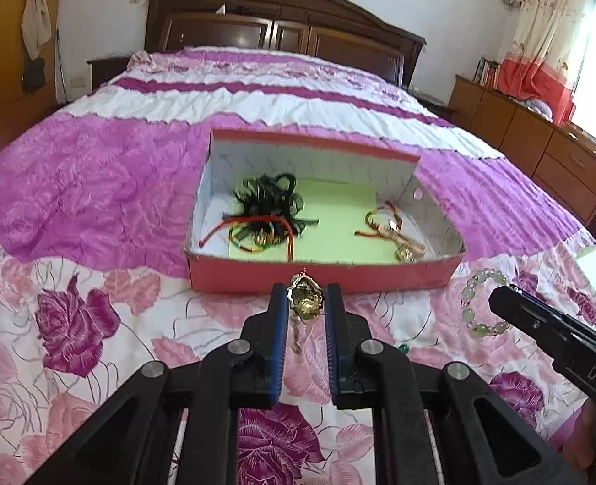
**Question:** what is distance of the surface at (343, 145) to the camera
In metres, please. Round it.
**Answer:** 0.32 m

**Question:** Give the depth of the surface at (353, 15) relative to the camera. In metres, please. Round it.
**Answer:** 1.46 m

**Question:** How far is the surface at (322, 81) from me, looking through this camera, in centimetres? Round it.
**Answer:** 107 cm

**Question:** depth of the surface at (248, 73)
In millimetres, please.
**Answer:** 1020 mm

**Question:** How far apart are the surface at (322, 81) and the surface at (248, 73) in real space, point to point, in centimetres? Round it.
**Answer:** 32 cm

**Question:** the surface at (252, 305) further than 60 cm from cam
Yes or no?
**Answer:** no

